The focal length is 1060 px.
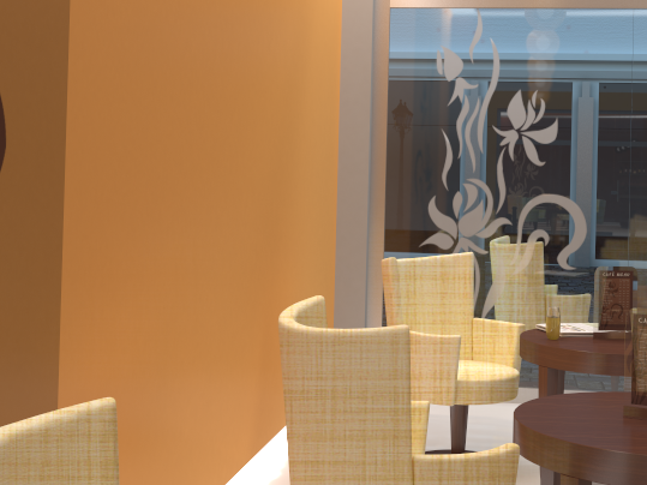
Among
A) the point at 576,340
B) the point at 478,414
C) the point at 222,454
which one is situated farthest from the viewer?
the point at 478,414

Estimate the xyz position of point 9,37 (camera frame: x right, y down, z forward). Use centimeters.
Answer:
(-75, -49, 254)

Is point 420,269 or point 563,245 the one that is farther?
point 563,245

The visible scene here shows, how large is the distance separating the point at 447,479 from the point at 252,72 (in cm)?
242

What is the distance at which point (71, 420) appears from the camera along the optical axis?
1.73 metres

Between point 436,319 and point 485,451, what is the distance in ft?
8.95

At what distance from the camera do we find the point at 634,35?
6485mm

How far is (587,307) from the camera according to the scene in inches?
261

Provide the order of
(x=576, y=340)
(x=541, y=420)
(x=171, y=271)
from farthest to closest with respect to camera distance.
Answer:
(x=576, y=340) → (x=171, y=271) → (x=541, y=420)

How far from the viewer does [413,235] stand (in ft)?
22.4

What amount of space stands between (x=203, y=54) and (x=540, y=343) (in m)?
1.96

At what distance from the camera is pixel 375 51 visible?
680 centimetres

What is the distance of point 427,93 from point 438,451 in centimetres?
239

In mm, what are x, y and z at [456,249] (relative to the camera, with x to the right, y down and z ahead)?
(851, 41, 6775)

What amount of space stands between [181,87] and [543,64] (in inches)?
136

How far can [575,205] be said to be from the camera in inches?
260

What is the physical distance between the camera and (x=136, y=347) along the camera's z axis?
3.46m

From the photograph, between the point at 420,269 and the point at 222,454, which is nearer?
the point at 222,454

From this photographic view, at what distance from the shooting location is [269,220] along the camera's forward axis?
16.7 ft

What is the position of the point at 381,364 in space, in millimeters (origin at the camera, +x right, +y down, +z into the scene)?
(148, 309, 2737)

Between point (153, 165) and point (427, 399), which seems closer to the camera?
point (153, 165)

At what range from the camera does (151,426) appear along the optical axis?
3642 millimetres

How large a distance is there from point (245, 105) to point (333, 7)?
2.08m
